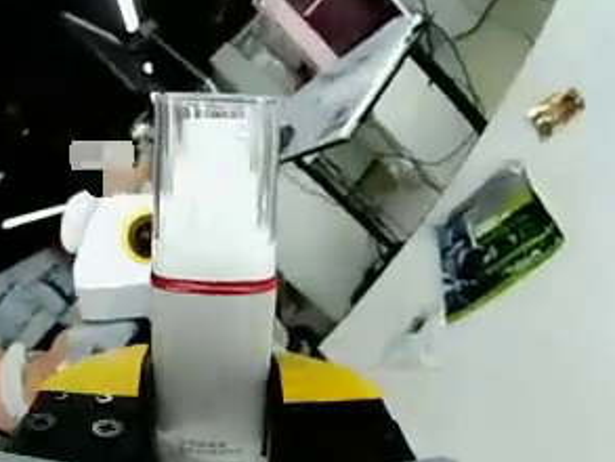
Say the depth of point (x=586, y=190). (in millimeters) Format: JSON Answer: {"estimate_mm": 306}
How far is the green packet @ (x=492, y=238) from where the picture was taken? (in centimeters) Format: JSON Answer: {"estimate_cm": 37.4}
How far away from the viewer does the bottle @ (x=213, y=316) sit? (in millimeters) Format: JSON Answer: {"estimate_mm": 93}
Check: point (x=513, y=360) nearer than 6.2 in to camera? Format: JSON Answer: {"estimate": false}
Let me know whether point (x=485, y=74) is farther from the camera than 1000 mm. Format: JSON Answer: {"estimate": true}
